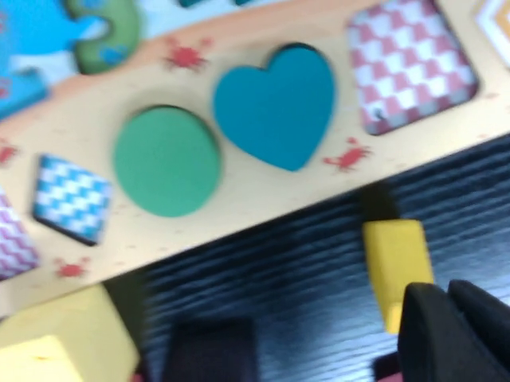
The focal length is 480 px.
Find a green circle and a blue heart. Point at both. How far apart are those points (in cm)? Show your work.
Green circle: at (166, 161), depth ≈ 14.7 cm
Blue heart: at (276, 104), depth ≈ 13.9 cm
Offset in the image plane ≈ 3.7 cm
Depth offset = 14.7 - 13.9 = 0.8 cm
Distance = √(offset in the image plane² + depth offset²) = √(3.7² + 0.8²) = 3.8 cm
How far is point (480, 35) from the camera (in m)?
0.135
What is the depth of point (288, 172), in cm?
15.1
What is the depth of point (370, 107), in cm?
14.6
